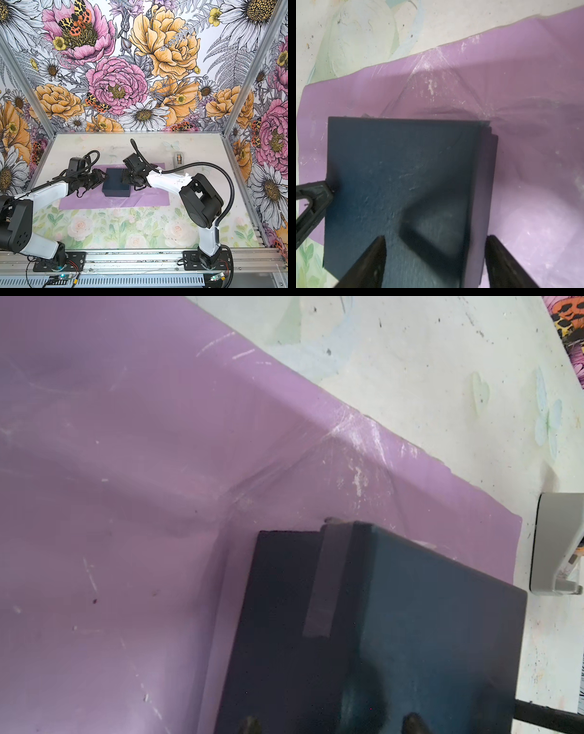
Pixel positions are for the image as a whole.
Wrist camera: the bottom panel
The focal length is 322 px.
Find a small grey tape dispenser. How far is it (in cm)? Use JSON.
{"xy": [561, 544], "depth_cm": 37.8}
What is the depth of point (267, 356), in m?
0.152
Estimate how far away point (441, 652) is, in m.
0.117
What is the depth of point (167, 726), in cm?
13.0
